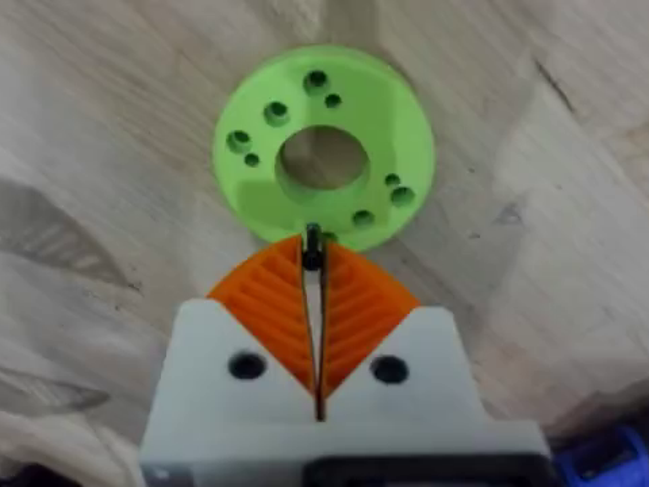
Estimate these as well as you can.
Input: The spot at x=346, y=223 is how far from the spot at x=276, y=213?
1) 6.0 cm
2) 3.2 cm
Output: 2
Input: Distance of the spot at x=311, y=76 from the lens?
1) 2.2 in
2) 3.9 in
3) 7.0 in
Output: 3
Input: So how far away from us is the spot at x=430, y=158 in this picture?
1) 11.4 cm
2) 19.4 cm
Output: 2
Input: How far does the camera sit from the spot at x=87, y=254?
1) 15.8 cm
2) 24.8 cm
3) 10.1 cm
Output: 2
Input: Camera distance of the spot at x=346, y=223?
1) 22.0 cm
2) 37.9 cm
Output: 1
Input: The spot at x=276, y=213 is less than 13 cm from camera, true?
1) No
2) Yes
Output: 1
